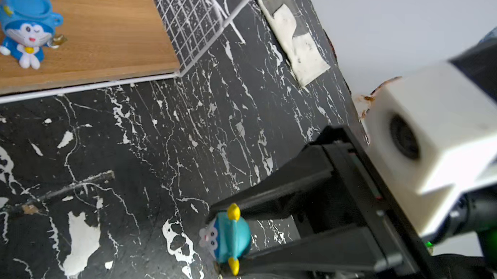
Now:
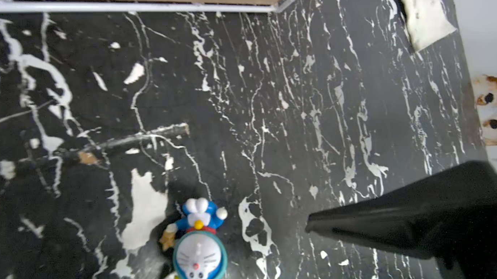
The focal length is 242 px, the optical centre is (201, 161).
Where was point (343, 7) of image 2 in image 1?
[236, 63]
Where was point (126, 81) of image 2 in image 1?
[59, 146]
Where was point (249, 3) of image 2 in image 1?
[156, 73]
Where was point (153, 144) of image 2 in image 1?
[85, 190]
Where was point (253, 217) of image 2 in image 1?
[175, 234]
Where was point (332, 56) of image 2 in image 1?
[231, 101]
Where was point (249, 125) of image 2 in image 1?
[165, 164]
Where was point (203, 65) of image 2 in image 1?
[122, 124]
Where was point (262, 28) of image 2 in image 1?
[170, 89]
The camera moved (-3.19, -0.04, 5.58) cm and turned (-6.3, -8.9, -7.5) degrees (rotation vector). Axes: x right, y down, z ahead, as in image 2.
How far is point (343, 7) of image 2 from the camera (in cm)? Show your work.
In image 1: (236, 63)
Lens distortion: small, but non-square pixels can throw off triangulation
Estimated depth ≈ 25.9 cm
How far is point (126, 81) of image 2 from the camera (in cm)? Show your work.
In image 1: (59, 146)
Lens distortion: small, but non-square pixels can throw off triangulation
Estimated depth ≈ 13.9 cm
